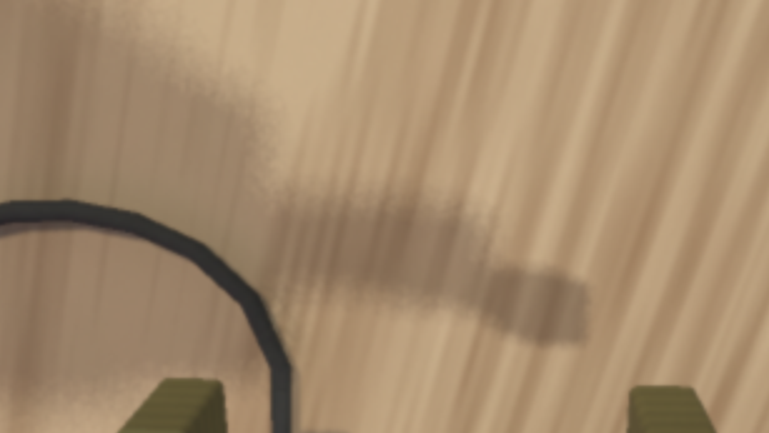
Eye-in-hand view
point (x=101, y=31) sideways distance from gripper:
2.2 inches to the left.
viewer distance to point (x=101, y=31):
5.4 inches.
